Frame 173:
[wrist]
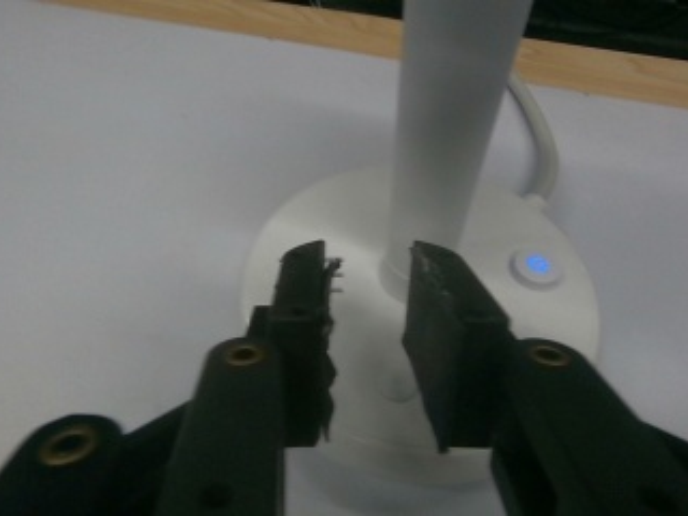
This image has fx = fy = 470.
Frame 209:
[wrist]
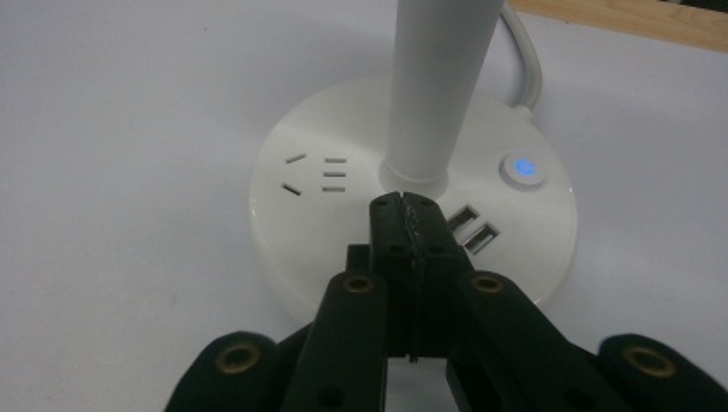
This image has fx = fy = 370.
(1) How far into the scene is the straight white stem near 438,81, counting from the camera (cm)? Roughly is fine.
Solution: 7cm
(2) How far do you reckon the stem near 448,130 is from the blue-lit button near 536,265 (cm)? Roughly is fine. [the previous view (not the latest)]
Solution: 7cm
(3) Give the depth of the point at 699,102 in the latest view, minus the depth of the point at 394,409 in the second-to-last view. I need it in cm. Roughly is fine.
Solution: 8cm
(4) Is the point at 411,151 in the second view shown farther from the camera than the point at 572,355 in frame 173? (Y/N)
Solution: Y
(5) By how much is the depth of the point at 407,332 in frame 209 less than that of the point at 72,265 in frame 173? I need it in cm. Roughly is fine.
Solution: 12cm
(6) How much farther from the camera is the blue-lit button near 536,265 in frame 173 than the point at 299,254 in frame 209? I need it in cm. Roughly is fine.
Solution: 4cm
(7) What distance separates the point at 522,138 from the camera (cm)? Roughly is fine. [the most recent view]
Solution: 15cm
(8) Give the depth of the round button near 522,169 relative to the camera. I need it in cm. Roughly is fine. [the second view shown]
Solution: 14cm
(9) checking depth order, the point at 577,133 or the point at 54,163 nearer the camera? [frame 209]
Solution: The point at 54,163
